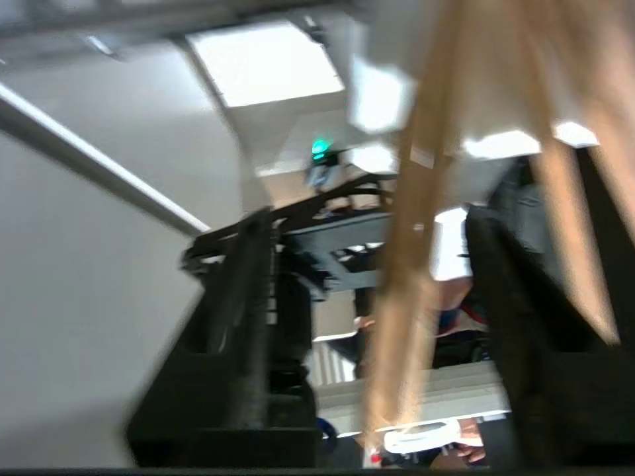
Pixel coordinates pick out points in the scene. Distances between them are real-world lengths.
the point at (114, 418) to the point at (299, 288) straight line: 21.1 cm.
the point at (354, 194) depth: 34.2 cm.
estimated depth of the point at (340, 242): 36.5 cm.
